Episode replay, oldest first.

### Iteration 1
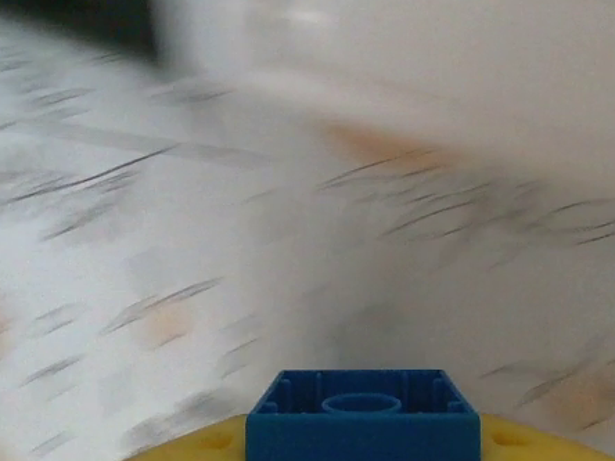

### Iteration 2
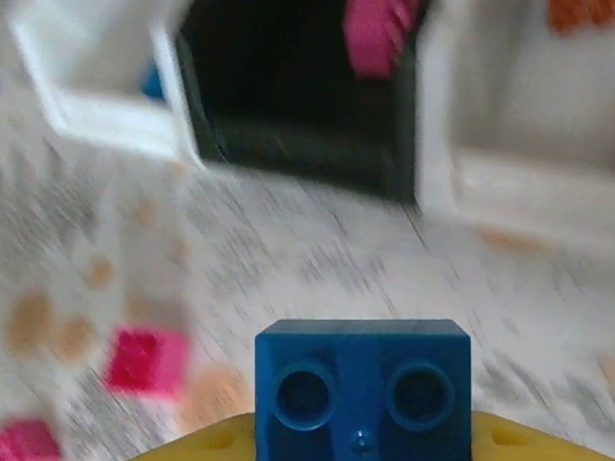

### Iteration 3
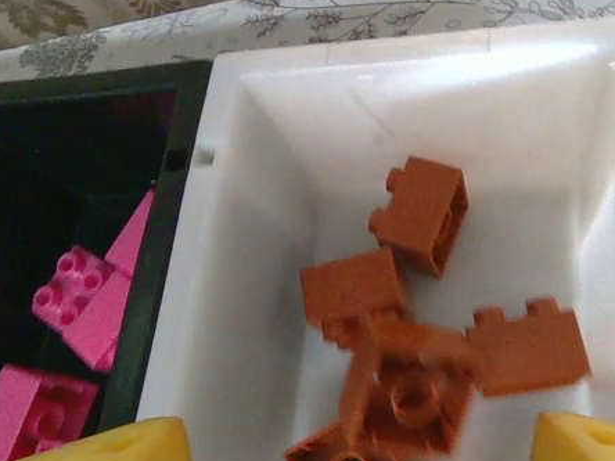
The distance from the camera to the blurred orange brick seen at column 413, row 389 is 15 cm.
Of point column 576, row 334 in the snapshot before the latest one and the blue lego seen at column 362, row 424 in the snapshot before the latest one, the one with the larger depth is point column 576, row 334 in the snapshot before the latest one.
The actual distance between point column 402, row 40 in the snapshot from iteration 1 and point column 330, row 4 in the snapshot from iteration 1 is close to 1 cm.
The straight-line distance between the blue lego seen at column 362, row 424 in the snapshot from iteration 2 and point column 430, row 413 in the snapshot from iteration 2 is 1 cm.
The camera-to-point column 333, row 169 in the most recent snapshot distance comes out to 20 cm.
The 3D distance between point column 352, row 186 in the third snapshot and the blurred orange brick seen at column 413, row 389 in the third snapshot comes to 9 cm.
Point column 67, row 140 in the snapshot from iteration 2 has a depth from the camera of 38 cm.
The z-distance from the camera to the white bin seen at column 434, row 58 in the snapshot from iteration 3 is 14 cm.
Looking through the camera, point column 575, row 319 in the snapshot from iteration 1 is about 11 cm away.
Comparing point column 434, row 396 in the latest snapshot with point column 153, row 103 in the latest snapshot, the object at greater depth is point column 153, row 103 in the latest snapshot.
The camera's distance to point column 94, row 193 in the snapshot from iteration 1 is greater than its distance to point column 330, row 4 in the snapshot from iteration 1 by 5 cm.
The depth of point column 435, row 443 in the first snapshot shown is 7 cm.
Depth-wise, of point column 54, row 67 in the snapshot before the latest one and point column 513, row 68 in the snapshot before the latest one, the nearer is point column 513, row 68 in the snapshot before the latest one.
